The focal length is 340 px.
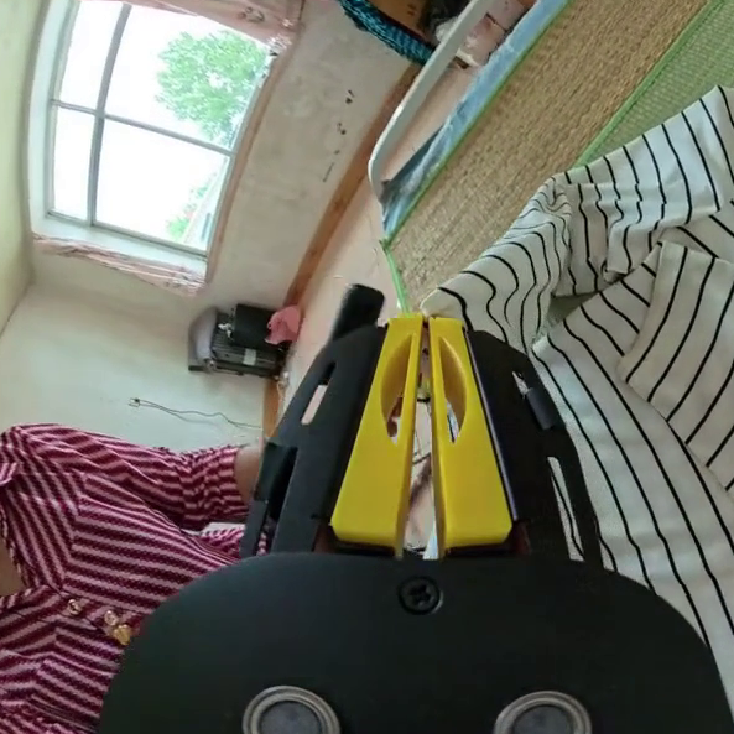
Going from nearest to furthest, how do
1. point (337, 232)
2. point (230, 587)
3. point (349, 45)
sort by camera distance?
point (230, 587), point (349, 45), point (337, 232)

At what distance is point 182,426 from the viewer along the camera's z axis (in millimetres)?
2899

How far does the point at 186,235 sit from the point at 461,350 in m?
3.487

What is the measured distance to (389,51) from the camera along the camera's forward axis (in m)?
1.613

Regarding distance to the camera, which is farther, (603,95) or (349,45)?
(349,45)

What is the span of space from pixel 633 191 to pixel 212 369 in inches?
136.68

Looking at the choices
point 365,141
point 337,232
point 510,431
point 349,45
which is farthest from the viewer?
point 337,232

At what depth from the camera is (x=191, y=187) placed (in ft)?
8.214

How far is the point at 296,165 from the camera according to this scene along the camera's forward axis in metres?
2.287

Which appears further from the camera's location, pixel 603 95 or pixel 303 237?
pixel 303 237

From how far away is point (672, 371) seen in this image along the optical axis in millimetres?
184

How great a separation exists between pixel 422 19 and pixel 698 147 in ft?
5.740

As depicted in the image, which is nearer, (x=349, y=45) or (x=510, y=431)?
(x=510, y=431)

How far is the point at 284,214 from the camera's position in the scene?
8.617 ft

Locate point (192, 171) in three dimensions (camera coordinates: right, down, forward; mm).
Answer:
(-1502, -1530, 2388)

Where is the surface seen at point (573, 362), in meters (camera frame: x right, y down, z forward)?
(0.178, 0.000, 0.264)

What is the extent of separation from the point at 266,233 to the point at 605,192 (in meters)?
2.905

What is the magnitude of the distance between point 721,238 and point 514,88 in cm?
39.3

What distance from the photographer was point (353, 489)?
70 mm

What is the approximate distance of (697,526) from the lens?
0.490 feet

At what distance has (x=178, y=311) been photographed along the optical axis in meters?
3.220

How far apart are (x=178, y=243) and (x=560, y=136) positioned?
3427 mm

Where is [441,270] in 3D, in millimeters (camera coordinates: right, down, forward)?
(104, -136, 468)
